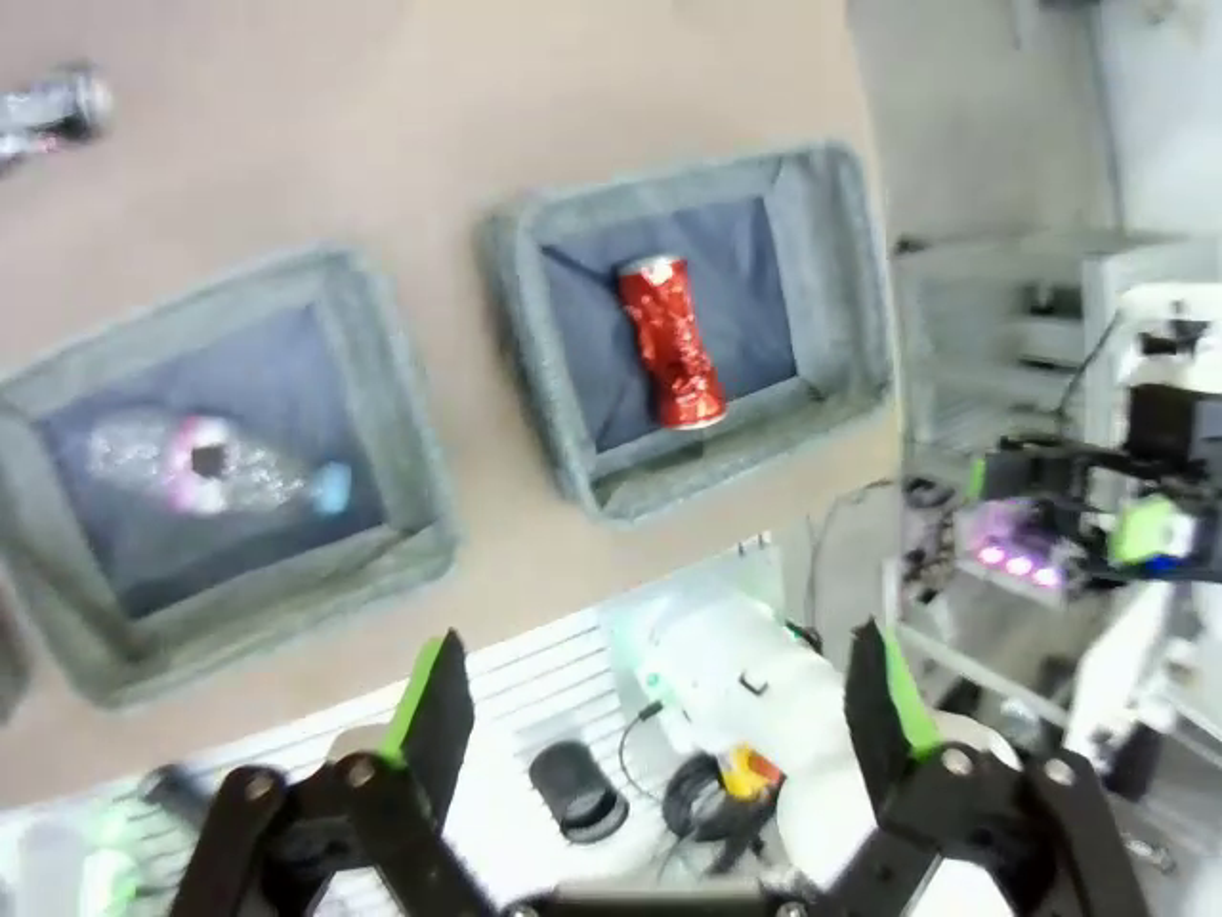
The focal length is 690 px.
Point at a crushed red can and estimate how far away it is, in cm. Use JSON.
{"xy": [655, 285], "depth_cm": 46.2}
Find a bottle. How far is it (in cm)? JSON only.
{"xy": [197, 463], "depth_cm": 35.4}
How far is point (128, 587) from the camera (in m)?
0.387
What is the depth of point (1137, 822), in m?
2.199
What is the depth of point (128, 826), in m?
0.534
